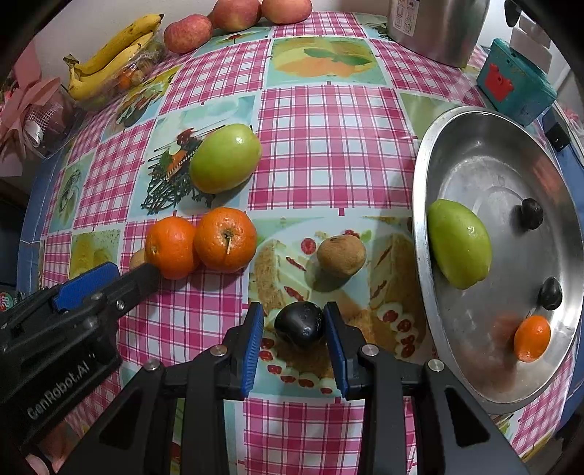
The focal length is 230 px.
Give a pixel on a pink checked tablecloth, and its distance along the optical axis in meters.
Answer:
(321, 121), 0.153 meters

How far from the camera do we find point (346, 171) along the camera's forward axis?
14.3 centimetres

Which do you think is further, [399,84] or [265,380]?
[399,84]

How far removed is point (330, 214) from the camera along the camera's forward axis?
13.9cm

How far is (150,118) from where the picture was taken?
0.617 ft

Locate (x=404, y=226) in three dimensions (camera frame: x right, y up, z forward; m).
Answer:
(0.073, 0.016, 0.131)

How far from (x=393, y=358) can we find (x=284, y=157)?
14.1cm

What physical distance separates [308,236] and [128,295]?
0.112 metres

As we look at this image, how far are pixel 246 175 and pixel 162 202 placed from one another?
82mm

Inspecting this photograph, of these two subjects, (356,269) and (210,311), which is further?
(210,311)

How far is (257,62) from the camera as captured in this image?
178 mm

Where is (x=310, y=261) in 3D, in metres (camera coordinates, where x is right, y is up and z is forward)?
(0.012, -0.006, 0.136)

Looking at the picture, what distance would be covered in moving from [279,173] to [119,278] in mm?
122

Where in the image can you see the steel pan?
[475,146]

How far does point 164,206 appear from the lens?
0.525 ft

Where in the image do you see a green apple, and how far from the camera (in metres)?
[225,163], 0.122 metres

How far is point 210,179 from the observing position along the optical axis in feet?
0.415

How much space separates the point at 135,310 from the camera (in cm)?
14.7

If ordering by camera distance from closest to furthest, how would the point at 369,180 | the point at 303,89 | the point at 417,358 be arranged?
the point at 417,358 → the point at 369,180 → the point at 303,89

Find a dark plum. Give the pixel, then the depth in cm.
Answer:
(300, 323), 11.0 cm

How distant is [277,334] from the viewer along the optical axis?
11.9 centimetres
